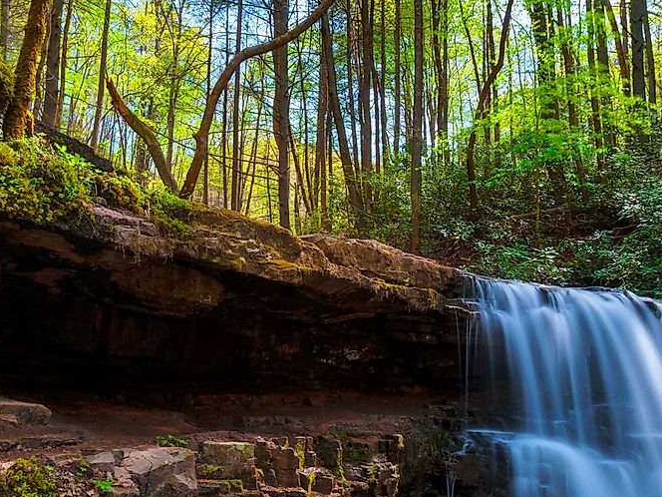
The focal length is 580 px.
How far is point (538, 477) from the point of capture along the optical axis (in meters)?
7.76

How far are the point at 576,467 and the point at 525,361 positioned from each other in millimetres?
1794

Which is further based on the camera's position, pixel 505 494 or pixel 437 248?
pixel 437 248

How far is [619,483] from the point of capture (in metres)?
8.03

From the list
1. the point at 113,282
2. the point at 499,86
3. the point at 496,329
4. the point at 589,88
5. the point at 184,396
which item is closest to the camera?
the point at 113,282

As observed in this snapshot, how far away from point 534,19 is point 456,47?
4490mm

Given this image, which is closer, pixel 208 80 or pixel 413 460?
pixel 413 460

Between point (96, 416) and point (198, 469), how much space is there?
1817mm

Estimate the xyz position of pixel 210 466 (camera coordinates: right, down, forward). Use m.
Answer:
(-1.05, 1.89, 4.81)

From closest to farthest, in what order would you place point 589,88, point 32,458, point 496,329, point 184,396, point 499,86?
point 32,458 → point 184,396 → point 496,329 → point 589,88 → point 499,86

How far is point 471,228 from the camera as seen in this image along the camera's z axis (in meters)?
14.6

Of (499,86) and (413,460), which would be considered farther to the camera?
(499,86)

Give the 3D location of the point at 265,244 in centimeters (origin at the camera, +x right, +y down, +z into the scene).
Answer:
(-77, -3, 668)

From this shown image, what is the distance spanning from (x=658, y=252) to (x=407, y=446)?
7.71 m

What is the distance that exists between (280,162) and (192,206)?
22.0 feet

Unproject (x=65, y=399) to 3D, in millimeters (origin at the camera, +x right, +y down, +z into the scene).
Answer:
(-3063, 1745, 6322)

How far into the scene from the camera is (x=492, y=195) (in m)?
15.7

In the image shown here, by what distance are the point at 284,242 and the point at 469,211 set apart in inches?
377

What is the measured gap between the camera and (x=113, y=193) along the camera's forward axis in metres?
5.65

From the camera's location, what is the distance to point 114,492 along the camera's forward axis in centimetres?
383

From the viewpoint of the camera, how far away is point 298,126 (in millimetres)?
25661

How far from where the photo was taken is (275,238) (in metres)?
6.74

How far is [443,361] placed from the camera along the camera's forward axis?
31.3 ft
